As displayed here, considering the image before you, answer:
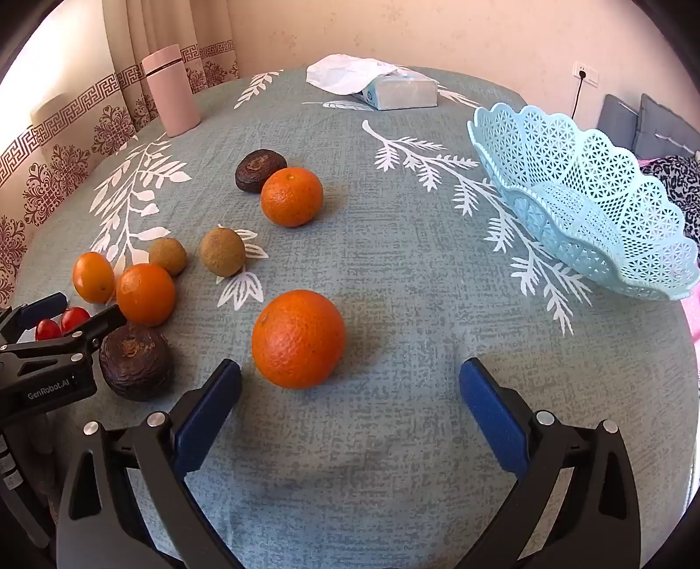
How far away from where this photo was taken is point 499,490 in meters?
0.071

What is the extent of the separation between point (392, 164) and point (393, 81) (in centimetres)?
15.6

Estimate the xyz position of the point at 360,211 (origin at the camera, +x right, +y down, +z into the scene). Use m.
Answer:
(0.007, -0.048, 0.173)

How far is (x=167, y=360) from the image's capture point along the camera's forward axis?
101 mm

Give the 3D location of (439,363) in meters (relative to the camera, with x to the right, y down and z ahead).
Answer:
(0.040, 0.035, 0.111)

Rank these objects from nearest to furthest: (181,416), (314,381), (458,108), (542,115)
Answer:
(181,416) < (314,381) < (542,115) < (458,108)

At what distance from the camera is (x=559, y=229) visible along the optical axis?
9.2cm

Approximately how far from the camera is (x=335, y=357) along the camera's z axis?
9.6 cm

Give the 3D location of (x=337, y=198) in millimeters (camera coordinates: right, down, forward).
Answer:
(-8, -60, 182)

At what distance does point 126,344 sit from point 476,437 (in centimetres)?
16.1

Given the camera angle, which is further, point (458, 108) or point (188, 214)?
point (458, 108)

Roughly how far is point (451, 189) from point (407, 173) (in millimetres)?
37

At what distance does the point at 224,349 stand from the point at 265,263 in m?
0.055

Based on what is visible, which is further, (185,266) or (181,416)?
(185,266)

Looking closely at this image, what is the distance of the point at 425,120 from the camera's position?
0.262 meters

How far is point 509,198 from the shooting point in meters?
0.120

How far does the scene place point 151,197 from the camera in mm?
212

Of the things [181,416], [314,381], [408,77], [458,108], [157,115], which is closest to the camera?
[181,416]

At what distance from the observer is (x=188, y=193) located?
20.6 centimetres

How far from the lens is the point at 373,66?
249 mm

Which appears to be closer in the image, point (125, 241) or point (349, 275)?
point (349, 275)

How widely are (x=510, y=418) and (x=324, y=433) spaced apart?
68mm

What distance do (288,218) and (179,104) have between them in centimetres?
36.2
